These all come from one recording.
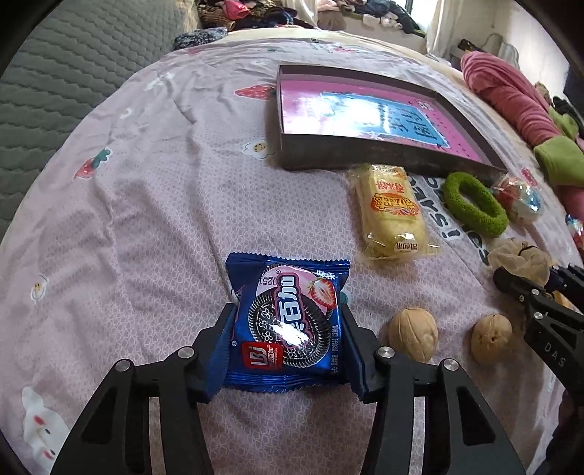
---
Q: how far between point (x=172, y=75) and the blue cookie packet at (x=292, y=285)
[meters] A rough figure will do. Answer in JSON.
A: {"result_m": 0.52}
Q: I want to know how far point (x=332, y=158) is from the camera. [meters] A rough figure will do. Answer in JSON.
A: {"result_m": 0.18}
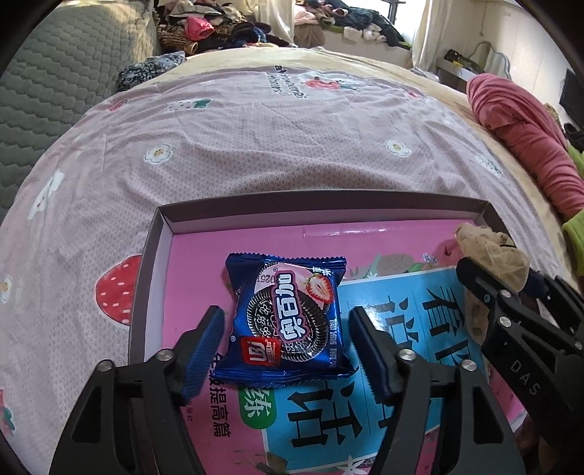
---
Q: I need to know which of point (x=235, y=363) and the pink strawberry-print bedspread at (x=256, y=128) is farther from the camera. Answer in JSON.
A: {"result": "pink strawberry-print bedspread at (x=256, y=128)"}
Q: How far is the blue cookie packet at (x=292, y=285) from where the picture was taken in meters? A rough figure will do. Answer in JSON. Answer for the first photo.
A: {"result_m": 0.11}
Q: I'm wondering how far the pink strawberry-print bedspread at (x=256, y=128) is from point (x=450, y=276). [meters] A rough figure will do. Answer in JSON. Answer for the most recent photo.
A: {"result_m": 0.24}
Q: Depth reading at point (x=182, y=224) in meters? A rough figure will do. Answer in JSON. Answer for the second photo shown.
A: {"result_m": 0.15}
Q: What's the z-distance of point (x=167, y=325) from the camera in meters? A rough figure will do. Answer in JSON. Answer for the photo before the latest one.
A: {"result_m": 0.11}
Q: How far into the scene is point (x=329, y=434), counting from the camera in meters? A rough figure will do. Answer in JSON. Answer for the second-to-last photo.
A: {"result_m": 0.09}
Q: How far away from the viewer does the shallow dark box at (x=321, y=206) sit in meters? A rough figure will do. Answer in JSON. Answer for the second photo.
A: {"result_m": 0.16}
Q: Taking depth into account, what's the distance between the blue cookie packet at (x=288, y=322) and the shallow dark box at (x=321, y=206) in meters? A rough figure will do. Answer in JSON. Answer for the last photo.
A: {"result_m": 0.09}
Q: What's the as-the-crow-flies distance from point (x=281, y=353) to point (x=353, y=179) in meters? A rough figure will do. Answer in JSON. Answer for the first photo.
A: {"result_m": 0.15}
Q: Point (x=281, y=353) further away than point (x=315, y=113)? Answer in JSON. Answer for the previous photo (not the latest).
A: {"result": false}
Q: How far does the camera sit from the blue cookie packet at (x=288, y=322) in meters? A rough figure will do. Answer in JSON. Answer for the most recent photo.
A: {"result_m": 0.10}
